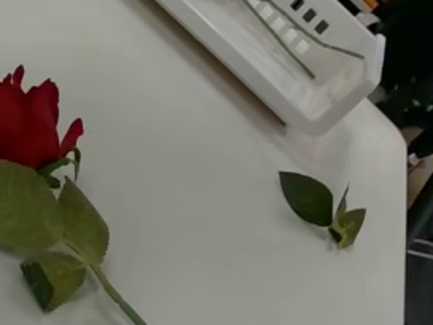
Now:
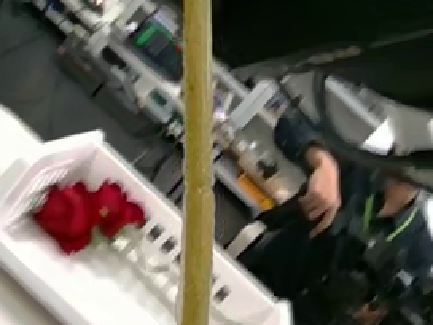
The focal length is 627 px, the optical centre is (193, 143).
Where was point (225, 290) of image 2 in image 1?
[323, 25]
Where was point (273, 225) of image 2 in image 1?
[387, 15]
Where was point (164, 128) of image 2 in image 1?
out of view
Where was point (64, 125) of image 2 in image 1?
out of view
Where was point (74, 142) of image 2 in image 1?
out of view
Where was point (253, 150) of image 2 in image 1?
out of view
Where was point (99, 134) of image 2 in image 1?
out of view
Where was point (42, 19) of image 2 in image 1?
out of view
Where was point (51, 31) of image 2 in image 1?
out of view
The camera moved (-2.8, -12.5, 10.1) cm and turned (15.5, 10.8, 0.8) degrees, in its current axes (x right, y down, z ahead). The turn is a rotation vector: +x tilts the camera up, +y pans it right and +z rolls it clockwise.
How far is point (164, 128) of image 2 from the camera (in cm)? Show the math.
Same point in image 1: out of view, so can't triangulate
Estimated depth: about 499.1 cm
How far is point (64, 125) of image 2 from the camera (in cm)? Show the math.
Same point in image 1: out of view, so can't triangulate
Estimated depth: about 389.9 cm
